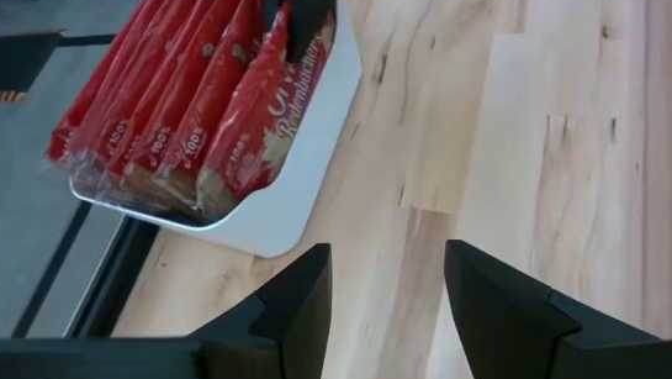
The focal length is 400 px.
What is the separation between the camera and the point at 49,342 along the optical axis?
3.7cm

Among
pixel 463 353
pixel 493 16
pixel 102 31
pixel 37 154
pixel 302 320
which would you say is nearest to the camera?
pixel 302 320

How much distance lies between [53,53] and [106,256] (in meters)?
2.470

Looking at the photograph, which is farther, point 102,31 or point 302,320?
point 102,31

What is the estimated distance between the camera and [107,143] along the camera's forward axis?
226 mm

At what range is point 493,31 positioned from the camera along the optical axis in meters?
0.299

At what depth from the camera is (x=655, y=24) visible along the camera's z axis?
0.844ft

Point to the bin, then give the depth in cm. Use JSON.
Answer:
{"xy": [279, 204], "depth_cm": 24.1}

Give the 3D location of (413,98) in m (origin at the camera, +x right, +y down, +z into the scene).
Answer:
(0.058, -0.068, 0.298)

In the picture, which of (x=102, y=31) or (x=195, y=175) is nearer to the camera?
(x=195, y=175)

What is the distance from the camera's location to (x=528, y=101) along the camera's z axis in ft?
0.868

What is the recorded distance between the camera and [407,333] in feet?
0.722

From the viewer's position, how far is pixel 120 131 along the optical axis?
0.226 m

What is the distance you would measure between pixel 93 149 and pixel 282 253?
130 millimetres

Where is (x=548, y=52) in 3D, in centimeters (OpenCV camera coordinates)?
(15.0, -9.7, 27.6)

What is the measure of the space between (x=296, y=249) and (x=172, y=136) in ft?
0.358

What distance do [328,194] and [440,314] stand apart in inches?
4.44

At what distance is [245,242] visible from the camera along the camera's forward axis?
0.252 meters
